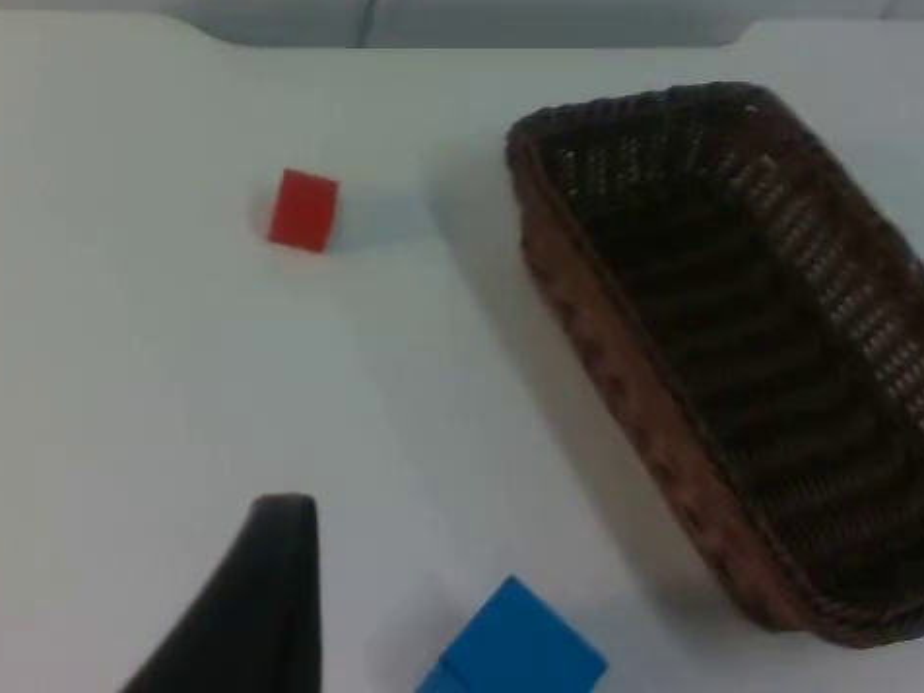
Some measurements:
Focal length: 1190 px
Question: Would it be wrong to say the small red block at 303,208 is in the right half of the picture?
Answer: Yes

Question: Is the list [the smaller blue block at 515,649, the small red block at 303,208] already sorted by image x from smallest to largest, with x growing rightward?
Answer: No

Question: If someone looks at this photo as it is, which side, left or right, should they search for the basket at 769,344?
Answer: Right

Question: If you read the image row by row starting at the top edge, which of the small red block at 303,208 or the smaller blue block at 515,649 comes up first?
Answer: The small red block

